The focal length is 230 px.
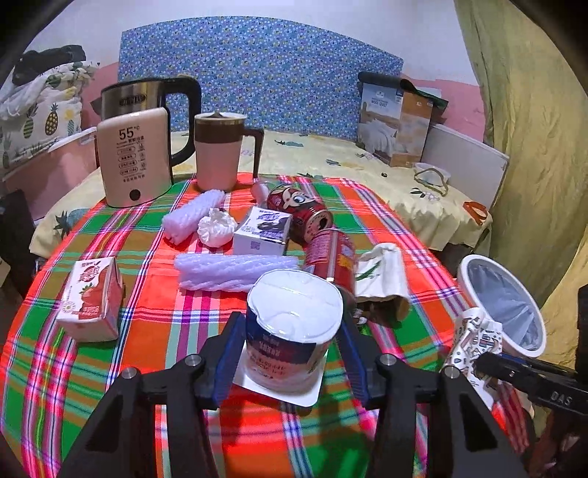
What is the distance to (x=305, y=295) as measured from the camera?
0.355 feet

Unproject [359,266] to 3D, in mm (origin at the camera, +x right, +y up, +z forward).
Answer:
(74, -8, 240)

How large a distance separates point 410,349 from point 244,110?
143.0 cm

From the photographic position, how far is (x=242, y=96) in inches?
42.56

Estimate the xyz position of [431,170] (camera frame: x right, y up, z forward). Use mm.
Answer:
(772, 486, 1005)

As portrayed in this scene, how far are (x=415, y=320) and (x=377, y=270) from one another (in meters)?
0.069

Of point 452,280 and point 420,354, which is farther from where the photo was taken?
point 452,280

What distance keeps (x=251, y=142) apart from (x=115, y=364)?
1.133 metres

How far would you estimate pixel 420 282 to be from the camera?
25.4 centimetres

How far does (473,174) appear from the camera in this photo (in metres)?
0.909

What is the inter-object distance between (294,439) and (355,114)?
170.7 cm

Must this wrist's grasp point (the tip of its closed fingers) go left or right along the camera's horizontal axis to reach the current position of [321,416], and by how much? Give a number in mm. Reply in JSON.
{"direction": "right", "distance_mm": 21}

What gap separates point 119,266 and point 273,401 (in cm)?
21.1

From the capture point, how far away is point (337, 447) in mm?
108

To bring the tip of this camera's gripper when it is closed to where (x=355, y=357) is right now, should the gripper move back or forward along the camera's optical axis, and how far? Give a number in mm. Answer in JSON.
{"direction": "back", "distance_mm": 52}

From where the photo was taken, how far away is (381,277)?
201 millimetres

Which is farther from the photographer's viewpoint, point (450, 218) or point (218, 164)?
point (450, 218)

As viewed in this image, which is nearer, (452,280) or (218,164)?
(452,280)

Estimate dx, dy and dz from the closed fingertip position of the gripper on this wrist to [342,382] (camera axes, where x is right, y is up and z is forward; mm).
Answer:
(39, -58, 19)

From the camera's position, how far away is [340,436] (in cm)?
11.5

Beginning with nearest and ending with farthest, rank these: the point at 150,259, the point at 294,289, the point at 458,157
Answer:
the point at 294,289
the point at 150,259
the point at 458,157

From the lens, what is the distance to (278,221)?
0.244 metres

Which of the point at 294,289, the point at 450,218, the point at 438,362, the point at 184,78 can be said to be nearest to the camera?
the point at 294,289

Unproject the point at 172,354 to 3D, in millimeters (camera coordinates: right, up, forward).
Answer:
(-91, -73, 144)

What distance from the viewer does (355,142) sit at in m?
1.443

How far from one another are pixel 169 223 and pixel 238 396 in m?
0.189

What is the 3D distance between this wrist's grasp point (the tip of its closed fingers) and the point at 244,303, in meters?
0.078
